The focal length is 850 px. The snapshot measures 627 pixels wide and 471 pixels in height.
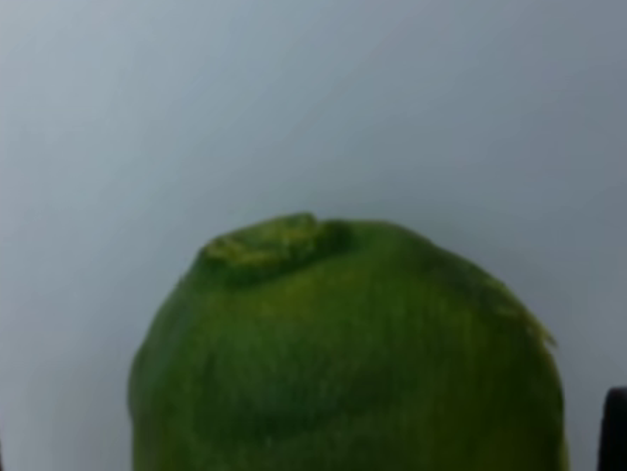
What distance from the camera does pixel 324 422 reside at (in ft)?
0.37

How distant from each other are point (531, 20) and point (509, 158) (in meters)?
0.03

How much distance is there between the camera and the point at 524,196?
17.4 centimetres

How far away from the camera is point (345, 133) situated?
0.541ft

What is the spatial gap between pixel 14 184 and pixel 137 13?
0.04 m

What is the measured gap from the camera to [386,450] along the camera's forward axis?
0.374ft

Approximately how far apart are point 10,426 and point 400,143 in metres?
0.09

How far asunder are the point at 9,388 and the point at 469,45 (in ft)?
0.36

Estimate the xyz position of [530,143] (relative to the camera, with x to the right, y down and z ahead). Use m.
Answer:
(0.043, -0.018, 0.172)

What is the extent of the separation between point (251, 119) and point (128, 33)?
2.7cm

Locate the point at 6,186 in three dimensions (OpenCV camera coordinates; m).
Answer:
(-0.057, -0.009, 0.155)

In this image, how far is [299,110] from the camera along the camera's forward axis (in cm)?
16.2

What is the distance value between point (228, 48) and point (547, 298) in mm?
83

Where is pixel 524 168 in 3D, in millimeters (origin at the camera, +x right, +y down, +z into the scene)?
(42, -13, 173)

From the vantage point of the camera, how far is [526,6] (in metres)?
0.17

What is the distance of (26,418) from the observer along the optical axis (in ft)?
0.54

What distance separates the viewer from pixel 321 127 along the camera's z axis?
0.16 metres

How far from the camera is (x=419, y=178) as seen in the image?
0.556 feet
